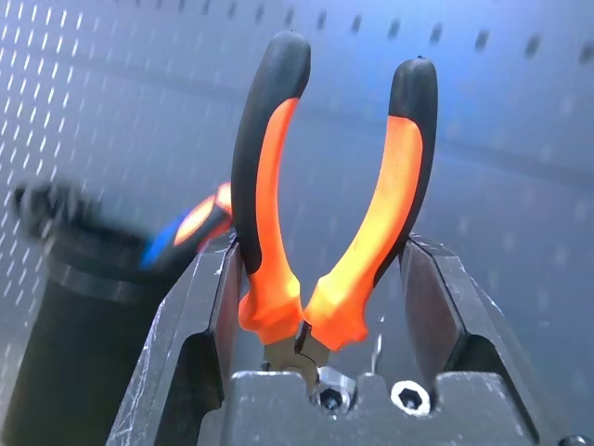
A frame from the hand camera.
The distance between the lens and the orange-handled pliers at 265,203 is 4.7 inches.
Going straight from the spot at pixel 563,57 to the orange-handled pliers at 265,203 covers 7.4 inches.
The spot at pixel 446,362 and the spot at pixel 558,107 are 6.7 inches apart.
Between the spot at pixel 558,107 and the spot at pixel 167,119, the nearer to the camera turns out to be the spot at pixel 558,107.
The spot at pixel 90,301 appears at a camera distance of 7.8 inches.
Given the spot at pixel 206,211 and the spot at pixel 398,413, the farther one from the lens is the spot at pixel 206,211.
